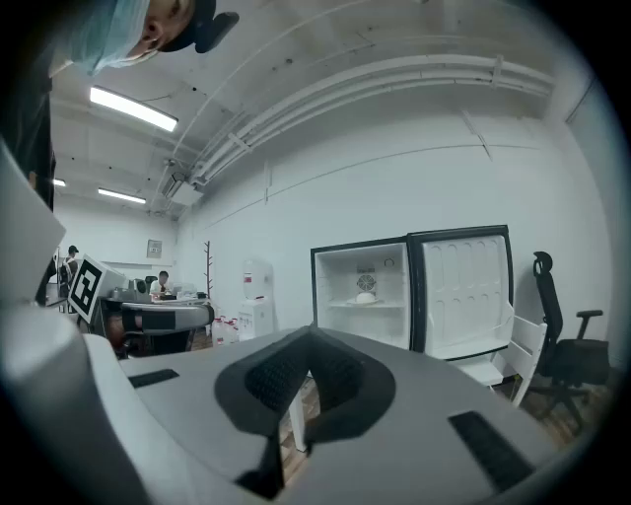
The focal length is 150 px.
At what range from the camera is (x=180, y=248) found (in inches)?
129.70

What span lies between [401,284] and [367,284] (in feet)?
0.559

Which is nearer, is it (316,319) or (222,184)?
(316,319)

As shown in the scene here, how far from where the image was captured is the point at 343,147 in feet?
4.464

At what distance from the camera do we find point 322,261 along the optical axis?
2.336ft

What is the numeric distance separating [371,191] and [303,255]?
0.867 metres

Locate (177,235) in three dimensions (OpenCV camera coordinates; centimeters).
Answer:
(-402.3, -55.0, 356.6)

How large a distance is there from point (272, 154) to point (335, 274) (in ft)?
6.441

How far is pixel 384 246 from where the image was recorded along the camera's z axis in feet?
1.737

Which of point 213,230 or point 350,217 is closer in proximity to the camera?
point 350,217

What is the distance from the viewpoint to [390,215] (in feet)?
3.671

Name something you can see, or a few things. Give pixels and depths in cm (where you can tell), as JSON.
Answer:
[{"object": "white plate", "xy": [373, 301], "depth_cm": 60.0}, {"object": "water dispenser", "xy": [258, 297]}]

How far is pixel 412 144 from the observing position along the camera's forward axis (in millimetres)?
1045

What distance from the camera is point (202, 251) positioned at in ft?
8.119

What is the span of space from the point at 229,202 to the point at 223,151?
0.836 meters

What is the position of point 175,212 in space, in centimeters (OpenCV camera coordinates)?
(-386.2, -115.5, 324.3)

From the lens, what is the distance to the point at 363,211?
1.229 metres

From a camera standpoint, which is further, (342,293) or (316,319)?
(342,293)
